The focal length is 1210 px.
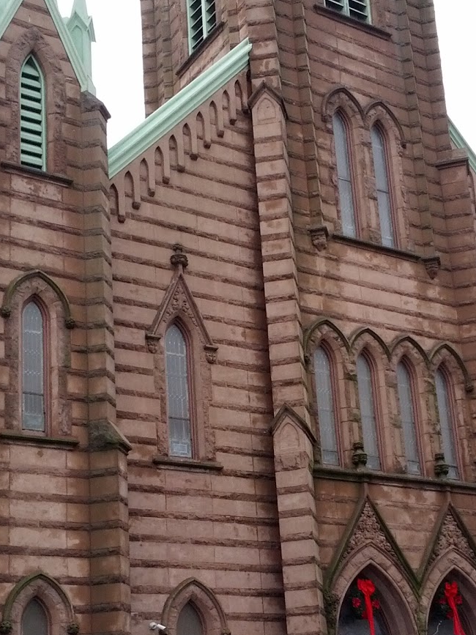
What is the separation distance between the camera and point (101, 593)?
20010 mm

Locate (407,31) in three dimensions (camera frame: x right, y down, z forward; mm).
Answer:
(4325, -7271, 31042)

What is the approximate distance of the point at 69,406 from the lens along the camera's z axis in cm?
2113

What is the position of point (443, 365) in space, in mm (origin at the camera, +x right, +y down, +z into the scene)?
(4740, 1098, 27753)

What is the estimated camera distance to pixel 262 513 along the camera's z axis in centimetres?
2332

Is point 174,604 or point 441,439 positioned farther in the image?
point 441,439

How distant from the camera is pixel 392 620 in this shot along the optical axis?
2436cm

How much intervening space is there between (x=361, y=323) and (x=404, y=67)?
7784 mm

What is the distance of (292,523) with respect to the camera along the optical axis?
75.0 ft

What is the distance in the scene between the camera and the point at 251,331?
2490cm

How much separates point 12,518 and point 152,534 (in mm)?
2965

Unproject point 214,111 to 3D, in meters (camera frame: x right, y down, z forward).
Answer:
(-0.49, -4.43, 26.27)

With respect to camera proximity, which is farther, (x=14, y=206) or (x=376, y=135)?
(x=376, y=135)

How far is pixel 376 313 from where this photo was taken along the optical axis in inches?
1056

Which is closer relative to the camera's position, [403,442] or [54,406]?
[54,406]

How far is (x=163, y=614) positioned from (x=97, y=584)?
1.71 meters

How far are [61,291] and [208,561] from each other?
5.64 meters

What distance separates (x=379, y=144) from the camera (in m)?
29.5

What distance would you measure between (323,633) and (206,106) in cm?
1133

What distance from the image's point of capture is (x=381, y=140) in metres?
29.6

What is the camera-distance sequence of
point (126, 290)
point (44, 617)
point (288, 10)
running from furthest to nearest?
point (288, 10), point (126, 290), point (44, 617)

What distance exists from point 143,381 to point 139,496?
7.44ft

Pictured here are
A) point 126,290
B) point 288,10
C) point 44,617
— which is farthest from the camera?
point 288,10
